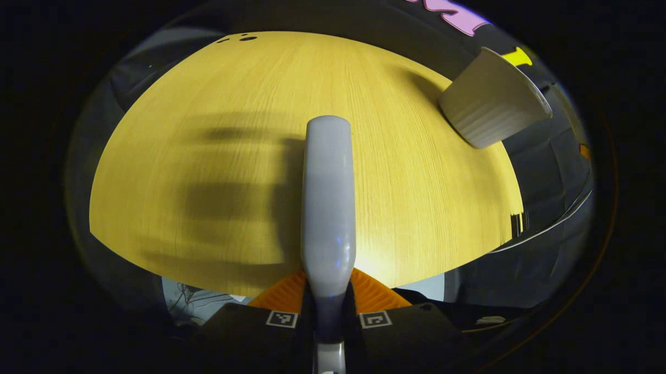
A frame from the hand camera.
Prompt: how far away is the surface at <279, 240> from the camera in this shot
(Unit: centimeters)
Response: 15.7 centimeters.

Prompt: Please tell me whether the surface at <200, 224> or the surface at <379, 202> is farther from the camera.
Response: The surface at <379, 202>.

Prompt: How far from the camera would you say the surface at <223, 136> is in centimeters?
Response: 17.5 centimeters.

Prompt: The surface at <320, 214> is how far from the surface at <379, 202> in centimeters?
Response: 11.4 centimeters.

